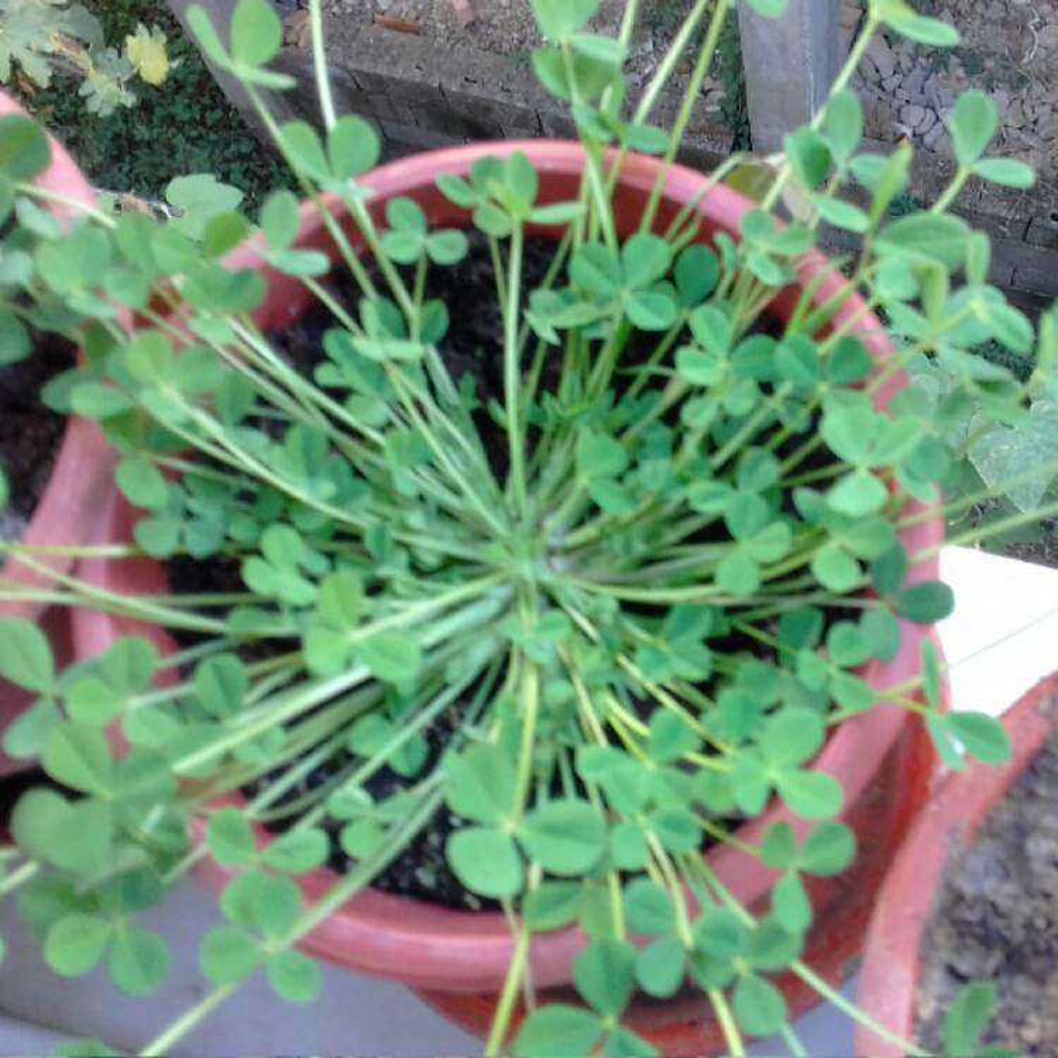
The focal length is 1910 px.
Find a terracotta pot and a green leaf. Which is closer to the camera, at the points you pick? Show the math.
Terracotta pot: at (844, 755), depth ≈ 53.2 cm
Green leaf: at (64, 830), depth ≈ 47.7 cm
Depths: 47.7 < 53.2
Answer: green leaf
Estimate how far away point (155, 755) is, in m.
0.49
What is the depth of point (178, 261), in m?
0.54
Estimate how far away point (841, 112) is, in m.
0.53
